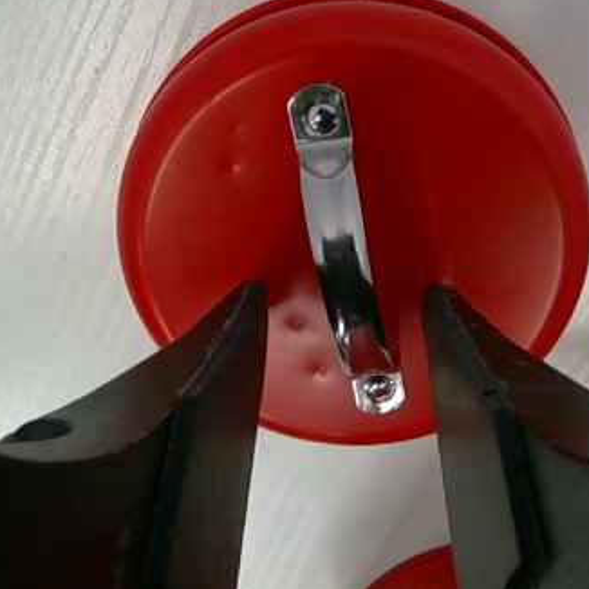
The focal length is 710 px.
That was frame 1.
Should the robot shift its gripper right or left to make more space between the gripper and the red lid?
left

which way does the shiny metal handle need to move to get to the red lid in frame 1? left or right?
right

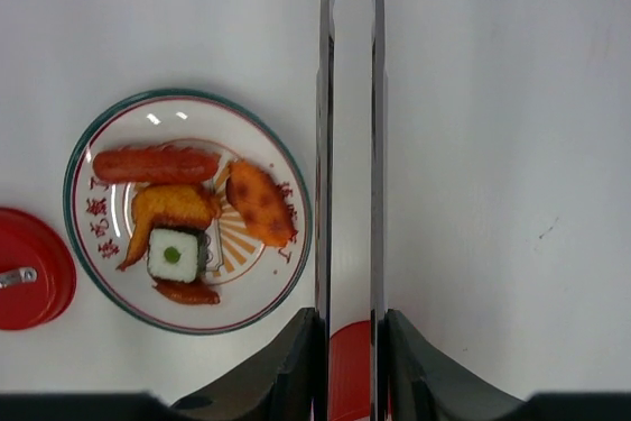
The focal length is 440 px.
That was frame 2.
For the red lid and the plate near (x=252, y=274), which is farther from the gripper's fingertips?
the red lid

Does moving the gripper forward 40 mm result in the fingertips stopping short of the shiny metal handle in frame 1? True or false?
false

